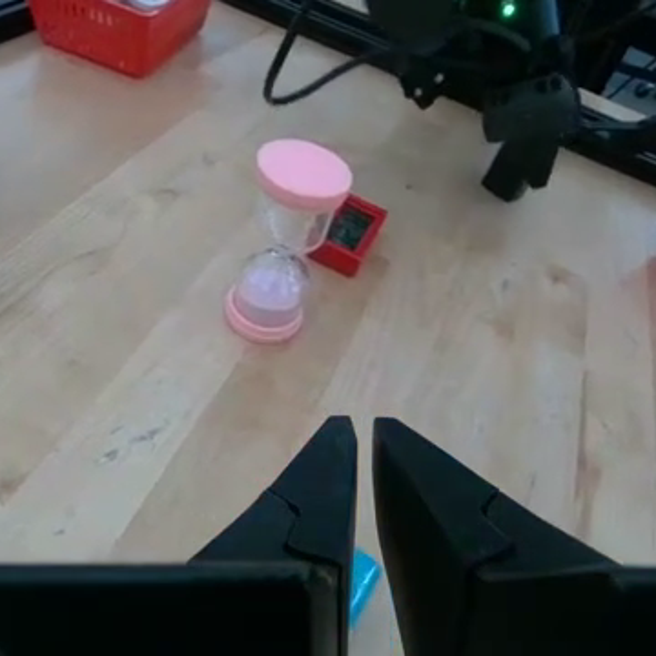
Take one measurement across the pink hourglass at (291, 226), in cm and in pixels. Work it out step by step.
Actual span ≈ 10.5 cm
Endpoints: (267, 342), (310, 142)
Apparent span = √((310 - 267)² + (342 - 142)²) = 205 px
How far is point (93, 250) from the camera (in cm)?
33.5
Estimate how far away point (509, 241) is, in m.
0.444
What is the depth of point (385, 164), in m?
0.474
